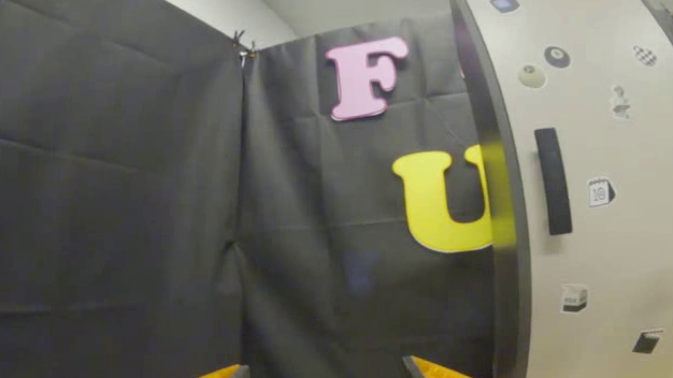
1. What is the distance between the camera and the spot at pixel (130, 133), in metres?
0.796
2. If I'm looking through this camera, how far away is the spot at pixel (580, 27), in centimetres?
41.5
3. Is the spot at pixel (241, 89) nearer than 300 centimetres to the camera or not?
Yes
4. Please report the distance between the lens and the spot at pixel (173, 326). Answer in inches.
30.9
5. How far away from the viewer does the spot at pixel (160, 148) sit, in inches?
35.0
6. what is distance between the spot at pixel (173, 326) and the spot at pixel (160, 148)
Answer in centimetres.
57.0
